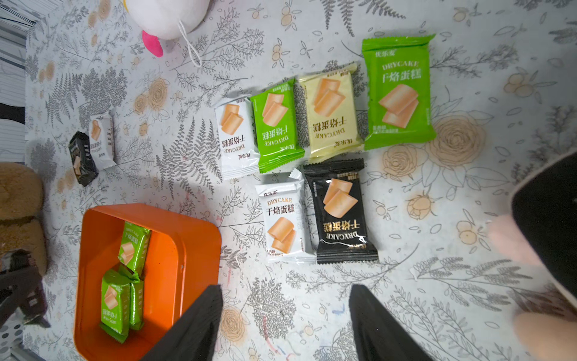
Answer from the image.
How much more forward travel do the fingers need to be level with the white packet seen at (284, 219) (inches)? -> 4 inches
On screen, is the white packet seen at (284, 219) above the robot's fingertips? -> Yes
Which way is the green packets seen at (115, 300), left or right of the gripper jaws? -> Left
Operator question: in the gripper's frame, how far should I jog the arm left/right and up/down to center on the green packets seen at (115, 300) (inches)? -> Left 9 inches; down 7 inches
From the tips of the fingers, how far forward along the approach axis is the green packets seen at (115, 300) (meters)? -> 0.12 meters
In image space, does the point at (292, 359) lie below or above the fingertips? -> Below
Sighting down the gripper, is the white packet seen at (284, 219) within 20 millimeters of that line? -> No
